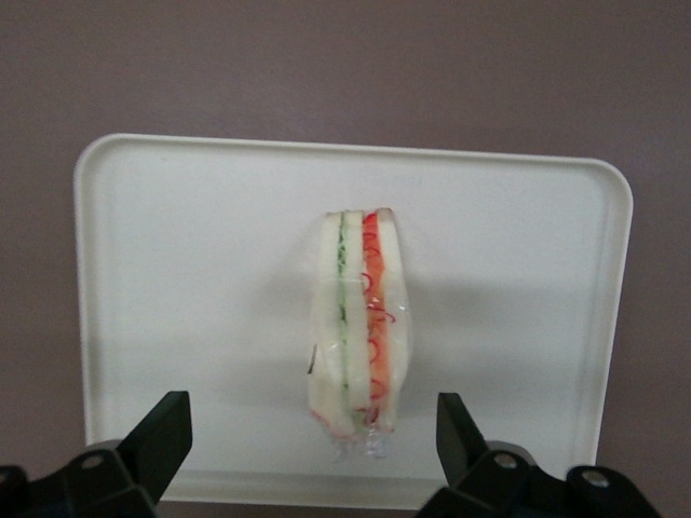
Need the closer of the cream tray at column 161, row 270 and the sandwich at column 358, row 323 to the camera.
sandwich

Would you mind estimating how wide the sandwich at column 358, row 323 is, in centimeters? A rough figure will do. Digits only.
6

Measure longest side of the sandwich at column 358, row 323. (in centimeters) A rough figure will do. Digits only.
15

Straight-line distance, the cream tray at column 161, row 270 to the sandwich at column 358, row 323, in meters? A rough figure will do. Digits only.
0.16

